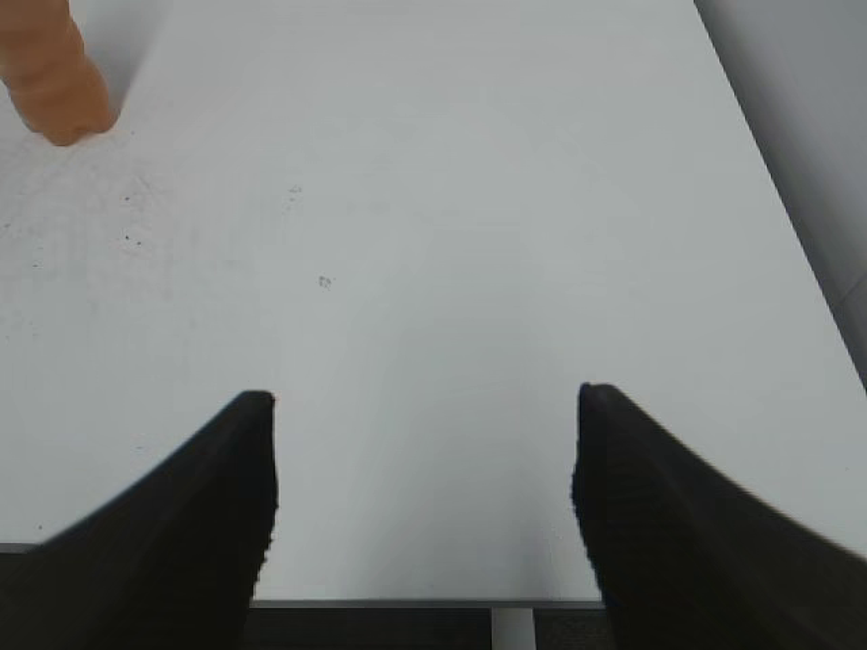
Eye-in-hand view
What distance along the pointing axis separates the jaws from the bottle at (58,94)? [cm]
35.8 centimetres

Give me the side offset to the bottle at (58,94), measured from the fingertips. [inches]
Left by 9.2 inches

